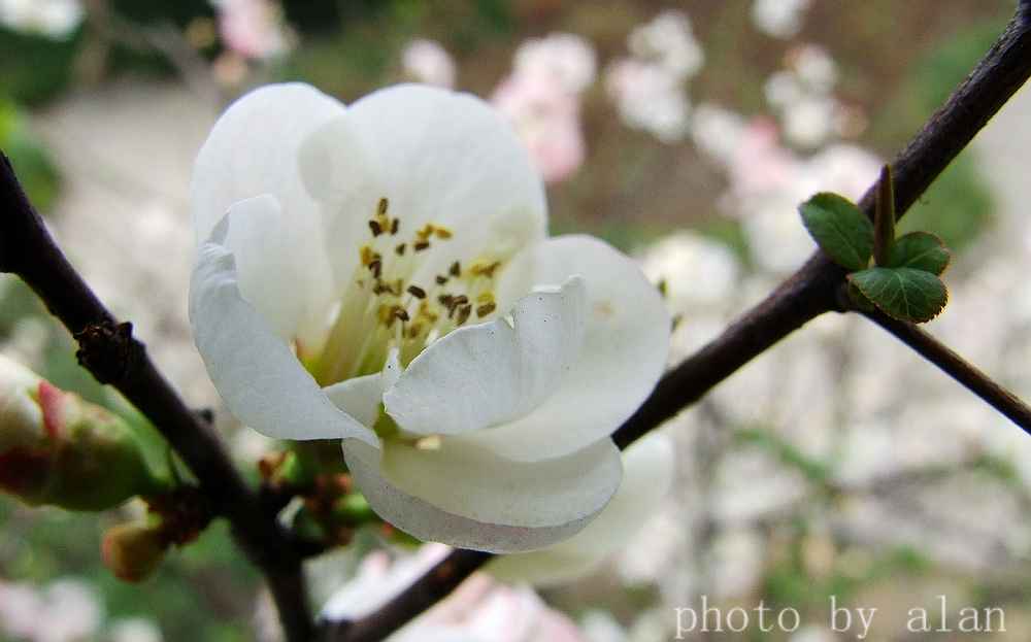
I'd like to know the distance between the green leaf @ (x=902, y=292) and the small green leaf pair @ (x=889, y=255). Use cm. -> approx. 0.7 cm
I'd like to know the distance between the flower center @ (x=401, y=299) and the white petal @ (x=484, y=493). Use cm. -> approx. 2.7 cm
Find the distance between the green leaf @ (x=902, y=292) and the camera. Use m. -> approx. 0.095 m
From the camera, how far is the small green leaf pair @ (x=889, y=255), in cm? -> approx. 10.1 cm
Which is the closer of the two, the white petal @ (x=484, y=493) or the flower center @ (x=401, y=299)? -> the white petal
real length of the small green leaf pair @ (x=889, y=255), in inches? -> approx. 0.5 in
